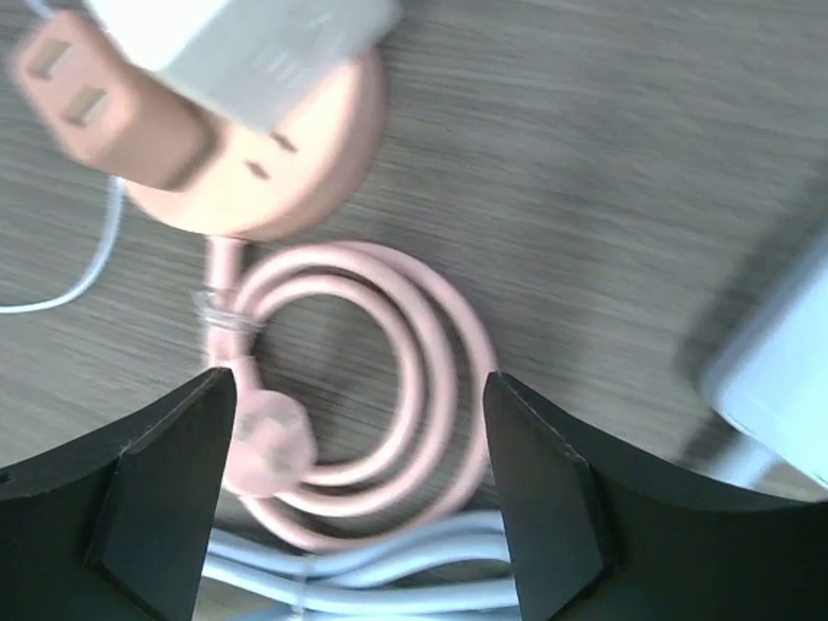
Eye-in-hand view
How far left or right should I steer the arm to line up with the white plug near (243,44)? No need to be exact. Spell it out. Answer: Left: one inch.
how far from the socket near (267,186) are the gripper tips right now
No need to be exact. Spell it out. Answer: Three inches.
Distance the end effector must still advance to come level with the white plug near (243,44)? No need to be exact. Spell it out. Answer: Two inches.
